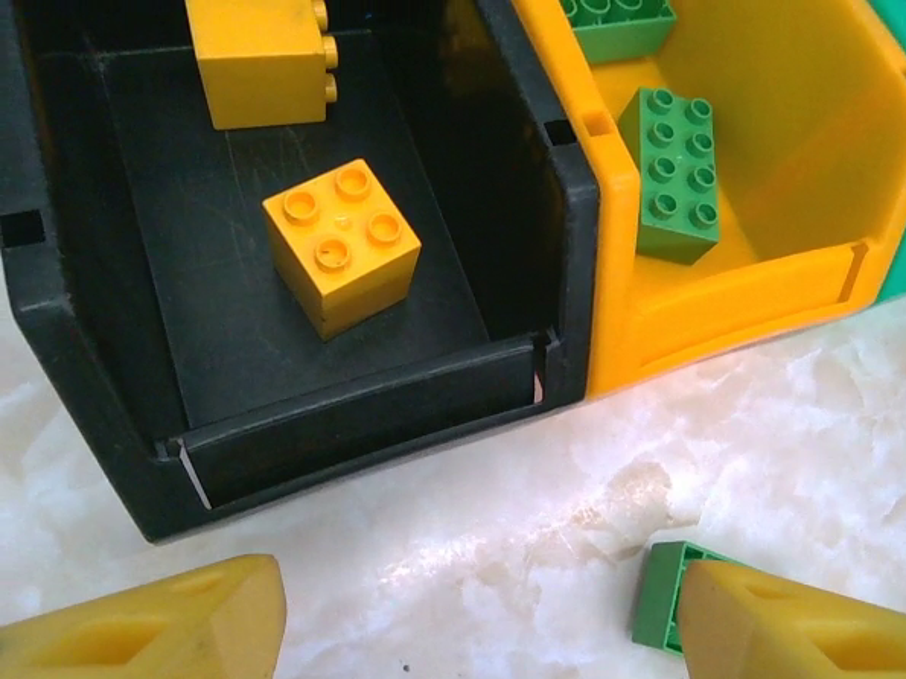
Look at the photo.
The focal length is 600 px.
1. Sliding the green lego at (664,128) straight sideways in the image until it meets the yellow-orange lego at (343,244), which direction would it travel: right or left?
left
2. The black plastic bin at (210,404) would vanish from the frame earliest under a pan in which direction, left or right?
right
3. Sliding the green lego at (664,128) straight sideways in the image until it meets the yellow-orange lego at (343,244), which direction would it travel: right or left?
left
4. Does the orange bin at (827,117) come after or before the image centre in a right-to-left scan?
before
